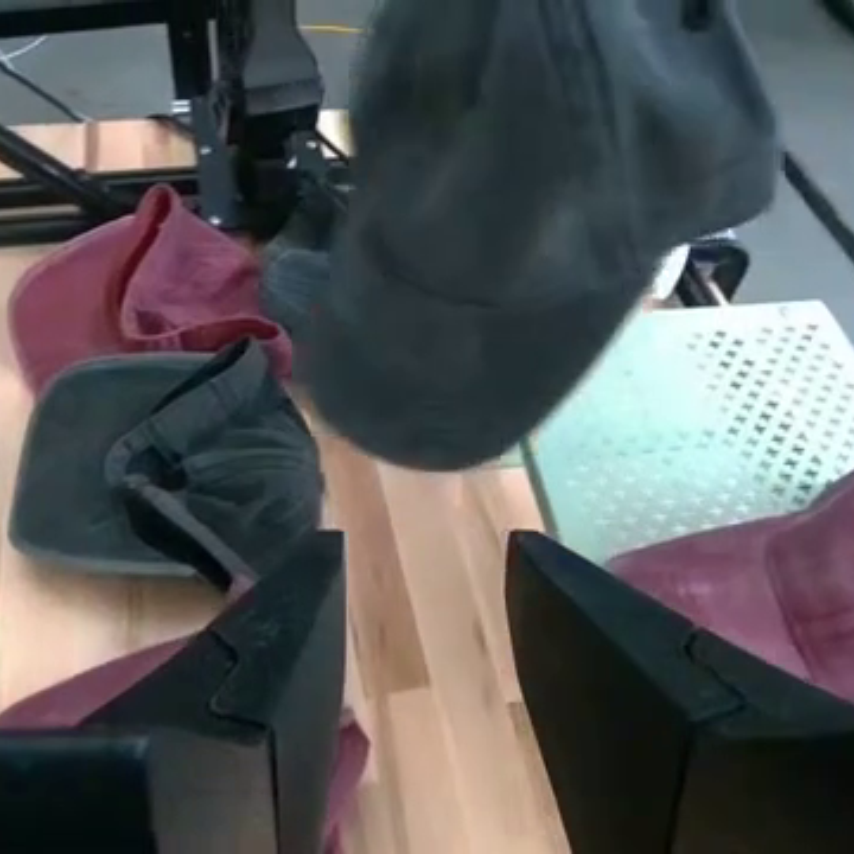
Prompt: Is it an upward or downward move in the gripper's image to point at the held cap at (525,226)?
Response: up

Prompt: how far do the fingers have to go forward to get to the held cap at (525,226)
Use centimetres. Number only.
Response: 14.8

Prompt: Left or right: which way must the jaws travel to line up with the held cap at (525,226)?
Response: right

